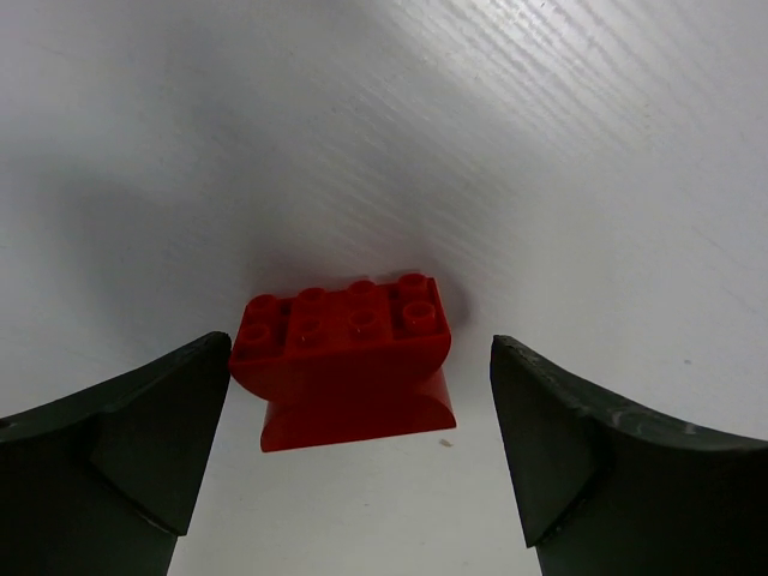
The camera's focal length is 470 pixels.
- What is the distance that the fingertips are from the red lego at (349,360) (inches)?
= 0.7
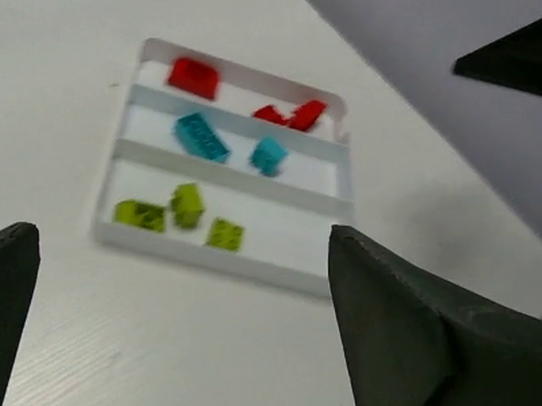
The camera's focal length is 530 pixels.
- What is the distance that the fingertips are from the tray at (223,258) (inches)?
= 13.7
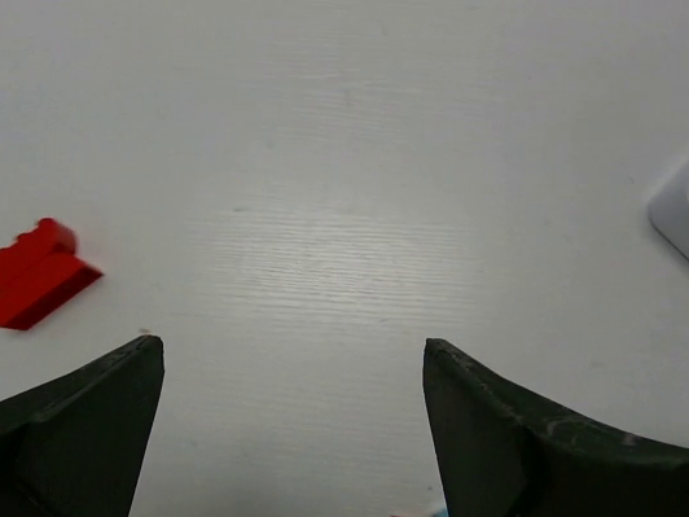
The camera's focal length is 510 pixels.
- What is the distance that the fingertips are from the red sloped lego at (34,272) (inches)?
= 8.9
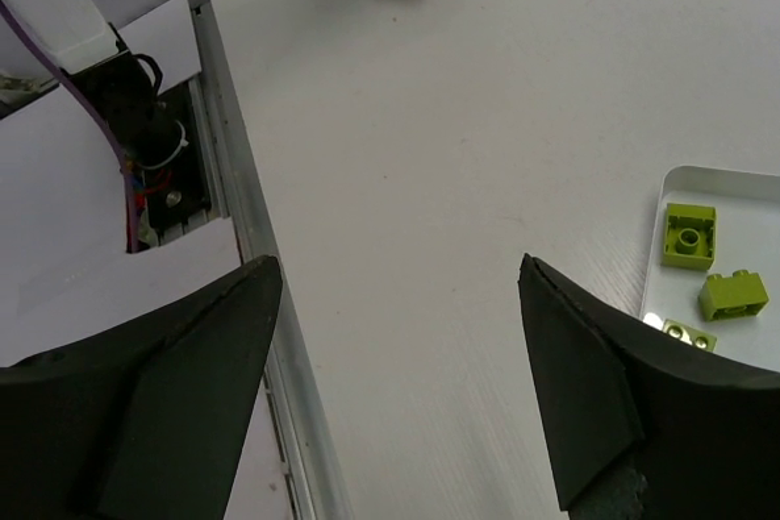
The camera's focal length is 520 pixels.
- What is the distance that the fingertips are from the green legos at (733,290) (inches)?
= 10.7
